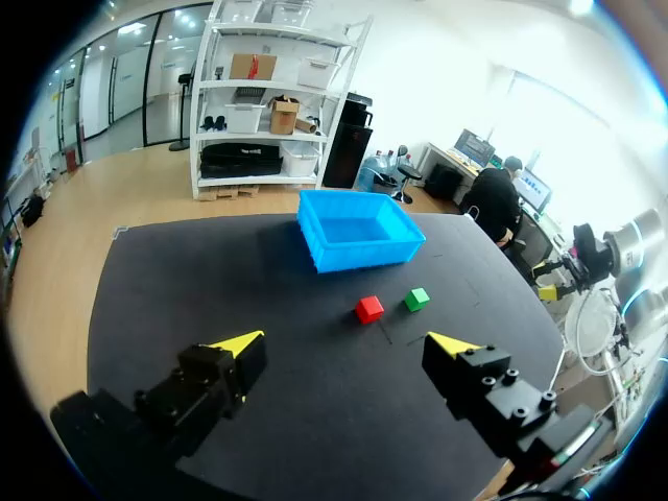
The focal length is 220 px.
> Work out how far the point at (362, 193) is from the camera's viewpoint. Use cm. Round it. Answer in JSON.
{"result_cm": 49}
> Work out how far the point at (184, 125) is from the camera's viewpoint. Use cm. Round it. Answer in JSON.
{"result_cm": 193}
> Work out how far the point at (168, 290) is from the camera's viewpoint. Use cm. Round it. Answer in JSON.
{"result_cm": 25}
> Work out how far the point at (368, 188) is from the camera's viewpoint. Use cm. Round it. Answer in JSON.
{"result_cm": 211}
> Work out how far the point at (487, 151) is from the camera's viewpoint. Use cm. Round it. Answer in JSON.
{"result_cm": 205}
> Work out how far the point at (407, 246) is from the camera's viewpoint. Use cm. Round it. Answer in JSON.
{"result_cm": 42}
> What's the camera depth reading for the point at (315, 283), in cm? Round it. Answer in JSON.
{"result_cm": 36}
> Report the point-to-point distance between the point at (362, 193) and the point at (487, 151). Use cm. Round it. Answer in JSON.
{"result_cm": 258}
